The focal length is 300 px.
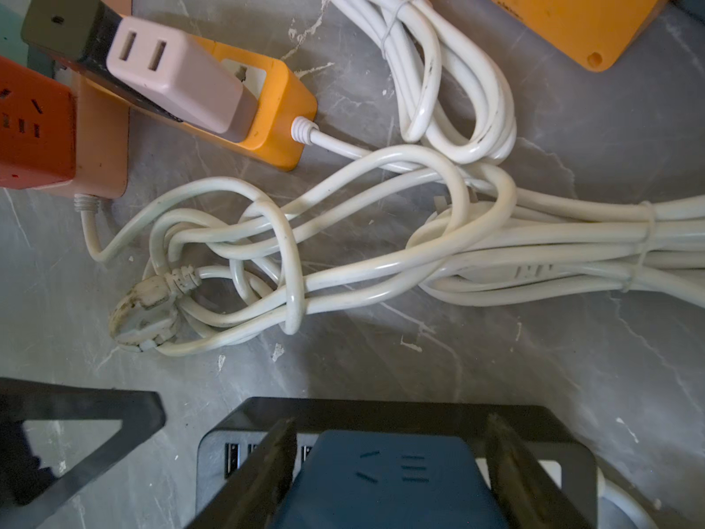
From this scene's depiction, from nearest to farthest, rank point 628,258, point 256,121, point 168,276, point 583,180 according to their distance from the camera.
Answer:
point 628,258 < point 583,180 < point 256,121 < point 168,276

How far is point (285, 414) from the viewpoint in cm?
14.4

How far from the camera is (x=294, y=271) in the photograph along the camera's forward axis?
135mm

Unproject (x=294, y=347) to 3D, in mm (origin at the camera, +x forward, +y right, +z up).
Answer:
(187, -34, -48)

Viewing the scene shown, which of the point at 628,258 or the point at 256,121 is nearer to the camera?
the point at 628,258

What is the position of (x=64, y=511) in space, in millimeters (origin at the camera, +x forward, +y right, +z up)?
(254, -221, -178)

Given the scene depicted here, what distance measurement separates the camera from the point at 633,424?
0.12m

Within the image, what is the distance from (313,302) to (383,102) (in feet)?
0.39

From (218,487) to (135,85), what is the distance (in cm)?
16.8

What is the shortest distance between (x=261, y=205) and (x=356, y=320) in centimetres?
7.8

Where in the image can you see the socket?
[387,409]

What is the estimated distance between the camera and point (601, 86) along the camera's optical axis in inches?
5.32

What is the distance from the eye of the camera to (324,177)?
0.19 metres

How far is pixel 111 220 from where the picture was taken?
0.25 m

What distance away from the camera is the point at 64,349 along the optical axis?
0.868 feet

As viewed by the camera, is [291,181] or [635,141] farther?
[291,181]

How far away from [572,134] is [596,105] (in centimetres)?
1.7

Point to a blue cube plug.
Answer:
[392,481]

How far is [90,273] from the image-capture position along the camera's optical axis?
0.26m
